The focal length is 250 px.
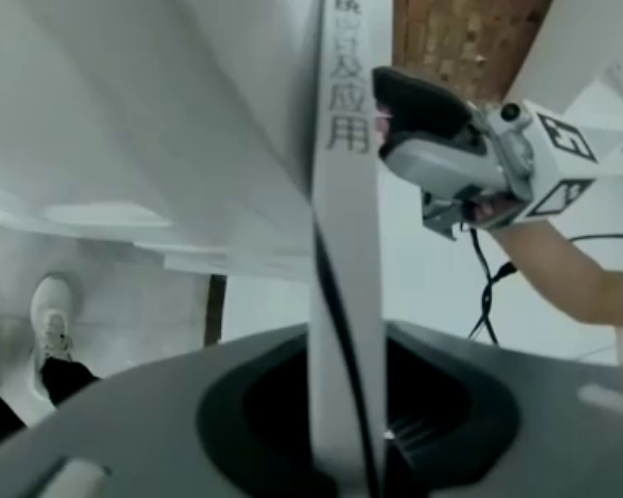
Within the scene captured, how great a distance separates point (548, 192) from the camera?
0.116 meters

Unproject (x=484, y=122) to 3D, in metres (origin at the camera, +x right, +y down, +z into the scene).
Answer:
(0.131, -0.094, 0.144)

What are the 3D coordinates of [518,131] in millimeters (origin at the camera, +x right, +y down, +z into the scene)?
(147, -79, 126)

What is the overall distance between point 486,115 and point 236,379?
0.226m

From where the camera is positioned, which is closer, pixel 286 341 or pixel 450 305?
pixel 286 341

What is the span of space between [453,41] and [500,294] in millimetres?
924

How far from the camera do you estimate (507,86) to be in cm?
58.6

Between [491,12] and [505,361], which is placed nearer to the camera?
[505,361]

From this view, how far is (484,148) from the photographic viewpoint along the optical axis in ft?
0.411

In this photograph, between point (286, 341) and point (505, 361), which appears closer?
point (505, 361)

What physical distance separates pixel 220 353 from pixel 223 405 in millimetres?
26

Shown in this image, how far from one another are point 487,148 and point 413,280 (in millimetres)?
852

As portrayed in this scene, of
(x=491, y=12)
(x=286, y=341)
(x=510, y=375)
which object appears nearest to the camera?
(x=510, y=375)

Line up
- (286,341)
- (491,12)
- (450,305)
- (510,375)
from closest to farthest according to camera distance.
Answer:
1. (510,375)
2. (286,341)
3. (491,12)
4. (450,305)

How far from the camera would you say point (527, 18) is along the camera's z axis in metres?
0.321

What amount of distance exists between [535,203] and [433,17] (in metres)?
0.661

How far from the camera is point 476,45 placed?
18.30 inches

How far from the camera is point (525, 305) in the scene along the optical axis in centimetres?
78.9

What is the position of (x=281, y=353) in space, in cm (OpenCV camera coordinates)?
(-1.1, 3.5, 8.4)

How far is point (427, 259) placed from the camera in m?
0.903

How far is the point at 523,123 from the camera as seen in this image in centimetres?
12.2

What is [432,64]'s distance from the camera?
1.922 ft

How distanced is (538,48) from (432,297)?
93.8 cm
